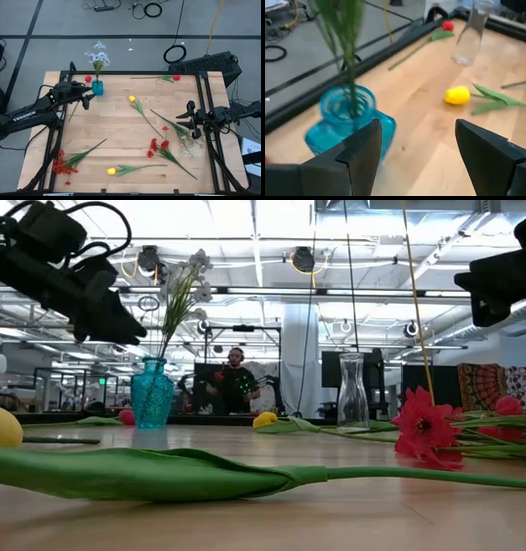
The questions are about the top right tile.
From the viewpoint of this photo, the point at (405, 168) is 24 centimetres away.
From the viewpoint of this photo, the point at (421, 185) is 23 centimetres away.
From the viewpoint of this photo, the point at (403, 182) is 23 centimetres away.
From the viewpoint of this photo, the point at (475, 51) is 42 centimetres away.
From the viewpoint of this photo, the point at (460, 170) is 25 centimetres away.
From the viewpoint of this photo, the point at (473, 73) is 42 centimetres away.
